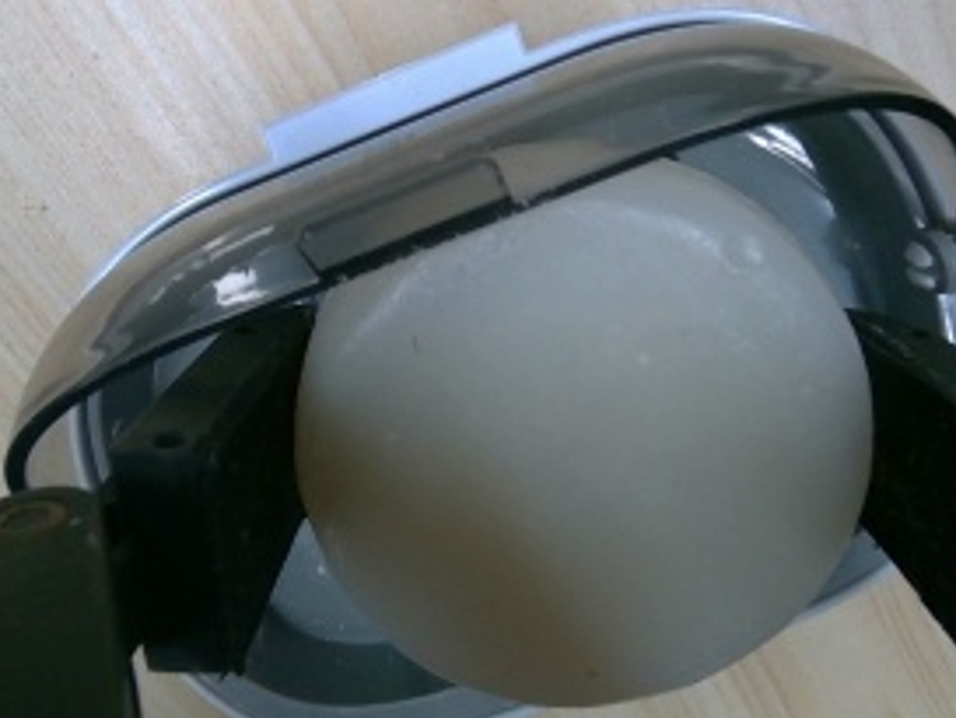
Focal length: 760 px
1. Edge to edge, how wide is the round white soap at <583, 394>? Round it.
roughly 6 cm
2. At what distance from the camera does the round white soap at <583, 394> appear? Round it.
The depth is 8 cm.
